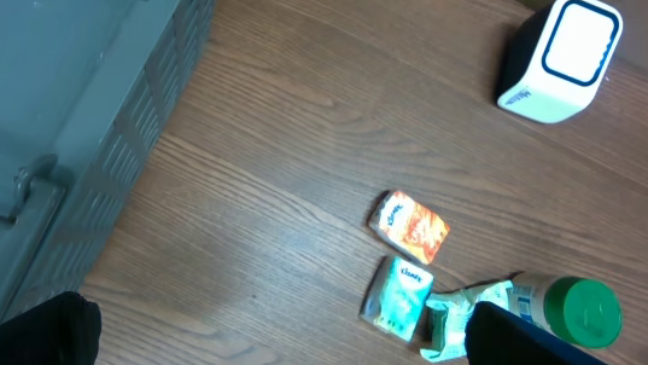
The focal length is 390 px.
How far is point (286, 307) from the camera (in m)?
0.417
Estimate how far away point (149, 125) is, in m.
0.321
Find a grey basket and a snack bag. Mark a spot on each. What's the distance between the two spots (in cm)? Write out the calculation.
Grey basket: at (46, 46), depth ≈ 39.3 cm
Snack bag: at (412, 227), depth ≈ 42.2 cm
Gap in the image plane ≈ 42.2 cm
Depth gap = 42.2 − 39.3 = 2.9 cm
Straight-line distance = √(gap in the image plane² + depth gap²) = √(42.2² + 2.9²) = 42.3 cm
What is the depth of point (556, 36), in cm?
43.4
